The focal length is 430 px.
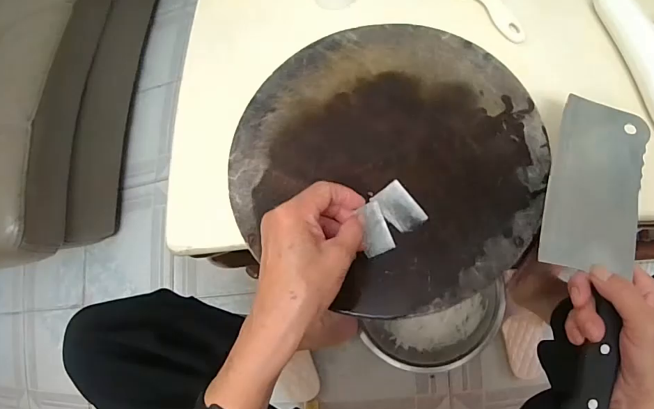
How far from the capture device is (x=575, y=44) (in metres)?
0.434

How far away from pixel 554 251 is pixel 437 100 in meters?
0.191

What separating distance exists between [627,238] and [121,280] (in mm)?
1082

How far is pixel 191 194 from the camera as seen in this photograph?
48.1 cm

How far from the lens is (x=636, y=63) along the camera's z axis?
38.9 centimetres

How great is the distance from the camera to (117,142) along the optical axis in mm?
1034

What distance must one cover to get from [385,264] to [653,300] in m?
0.226

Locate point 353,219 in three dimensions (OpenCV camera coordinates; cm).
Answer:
(2.2, 1.2, 35.0)

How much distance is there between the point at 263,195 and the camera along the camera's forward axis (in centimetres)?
41.2

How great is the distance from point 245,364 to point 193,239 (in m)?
0.208

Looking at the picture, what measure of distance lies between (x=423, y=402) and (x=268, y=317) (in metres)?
0.625

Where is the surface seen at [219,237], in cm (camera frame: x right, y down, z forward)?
(-11.8, 3.3, 45.8)

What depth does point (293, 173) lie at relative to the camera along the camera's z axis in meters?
0.413

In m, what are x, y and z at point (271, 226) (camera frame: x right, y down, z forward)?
(-0.040, 0.016, 0.315)

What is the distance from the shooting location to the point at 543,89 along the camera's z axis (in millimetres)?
426

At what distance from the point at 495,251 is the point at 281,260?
0.612ft

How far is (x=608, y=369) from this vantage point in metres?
0.233

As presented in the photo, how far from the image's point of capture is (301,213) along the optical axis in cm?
31.1
